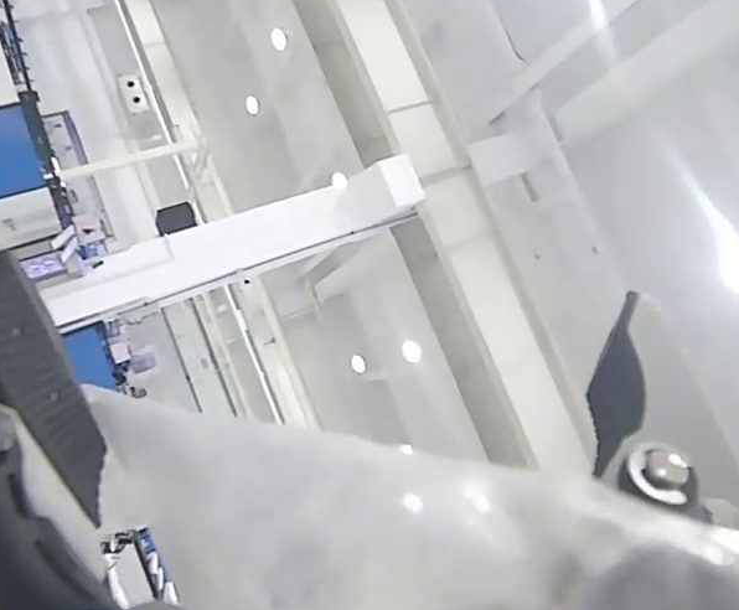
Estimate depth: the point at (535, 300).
22.3 ft
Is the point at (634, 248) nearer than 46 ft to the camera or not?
Yes
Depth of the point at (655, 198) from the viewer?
18.7 ft
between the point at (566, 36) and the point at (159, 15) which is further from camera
The point at (159, 15)
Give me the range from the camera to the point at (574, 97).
19.4 ft
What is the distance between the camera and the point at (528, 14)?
19.2 ft
